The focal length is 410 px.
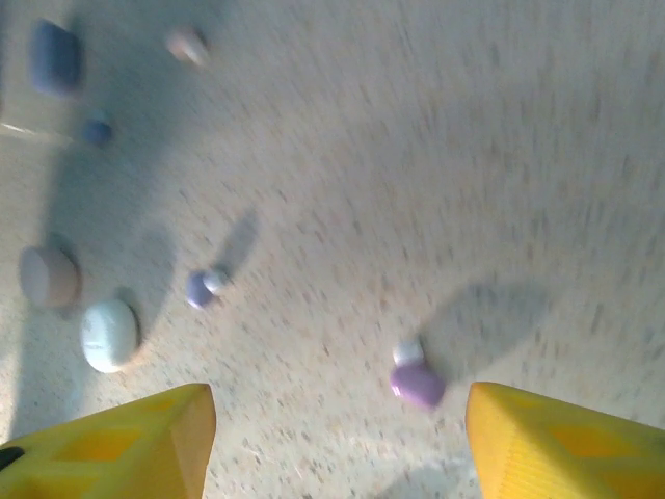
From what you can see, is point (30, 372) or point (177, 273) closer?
point (177, 273)

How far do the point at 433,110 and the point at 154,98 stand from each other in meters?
0.205

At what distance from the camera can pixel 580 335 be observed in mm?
135

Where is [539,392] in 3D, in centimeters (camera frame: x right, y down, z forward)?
(7.2, 4.9, 14.1)

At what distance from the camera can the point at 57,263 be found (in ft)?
1.038

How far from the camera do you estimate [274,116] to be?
8.48 inches

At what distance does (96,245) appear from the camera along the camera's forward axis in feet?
1.029

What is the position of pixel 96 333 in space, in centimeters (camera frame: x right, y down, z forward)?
(-15.7, 5.2, 26.6)

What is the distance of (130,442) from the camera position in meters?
0.068

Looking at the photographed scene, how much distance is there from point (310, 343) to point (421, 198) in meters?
0.086

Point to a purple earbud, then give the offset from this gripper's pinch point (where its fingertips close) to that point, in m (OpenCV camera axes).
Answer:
(418, 384), offset (0.030, 0.014, 0.059)

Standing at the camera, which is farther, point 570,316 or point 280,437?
point 280,437

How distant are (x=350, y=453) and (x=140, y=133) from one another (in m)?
0.249

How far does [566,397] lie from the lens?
0.137 m

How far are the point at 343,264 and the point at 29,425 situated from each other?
14.53 inches

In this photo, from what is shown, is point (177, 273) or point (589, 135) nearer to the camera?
point (589, 135)

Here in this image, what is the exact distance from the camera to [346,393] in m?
0.184

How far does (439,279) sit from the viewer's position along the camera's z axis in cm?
16.3
